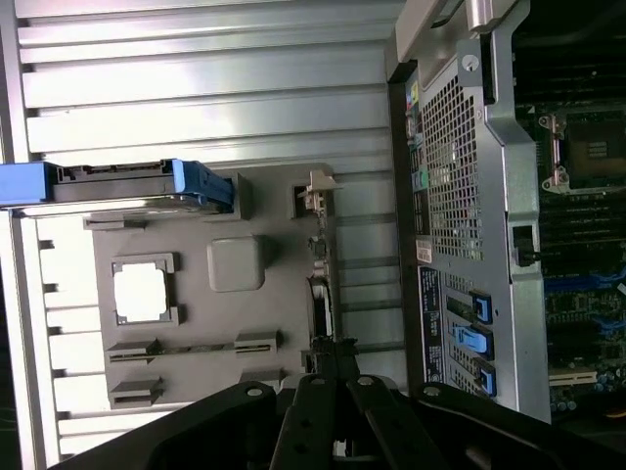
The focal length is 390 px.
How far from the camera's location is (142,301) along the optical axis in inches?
13.03

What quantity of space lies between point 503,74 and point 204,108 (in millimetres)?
251

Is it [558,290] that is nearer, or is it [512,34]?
[512,34]

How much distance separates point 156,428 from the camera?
83mm

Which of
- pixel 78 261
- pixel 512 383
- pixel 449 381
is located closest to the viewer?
pixel 512 383

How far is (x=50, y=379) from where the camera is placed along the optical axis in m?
0.36

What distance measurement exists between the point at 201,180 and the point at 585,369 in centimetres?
35.9

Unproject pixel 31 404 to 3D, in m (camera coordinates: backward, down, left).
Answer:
(-0.359, 0.156, 0.264)

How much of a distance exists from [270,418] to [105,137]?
338mm

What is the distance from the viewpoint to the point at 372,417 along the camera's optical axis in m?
0.09

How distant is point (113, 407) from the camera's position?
0.33 m

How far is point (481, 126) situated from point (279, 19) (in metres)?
0.23

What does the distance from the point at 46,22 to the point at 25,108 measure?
0.08 meters

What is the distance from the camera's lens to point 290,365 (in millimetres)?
350

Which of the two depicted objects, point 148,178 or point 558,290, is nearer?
point 148,178

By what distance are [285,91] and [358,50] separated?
0.08 m

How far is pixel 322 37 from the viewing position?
0.35m

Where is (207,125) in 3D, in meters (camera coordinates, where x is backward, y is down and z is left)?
(-0.350, -0.104, 0.095)

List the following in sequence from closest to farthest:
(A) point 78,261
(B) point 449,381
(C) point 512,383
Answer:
(C) point 512,383
(B) point 449,381
(A) point 78,261

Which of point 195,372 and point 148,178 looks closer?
point 148,178

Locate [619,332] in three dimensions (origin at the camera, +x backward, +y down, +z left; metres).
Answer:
(-0.342, 0.083, -0.277)

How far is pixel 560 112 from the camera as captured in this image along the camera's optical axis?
33.2 centimetres

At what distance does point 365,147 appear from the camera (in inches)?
13.80
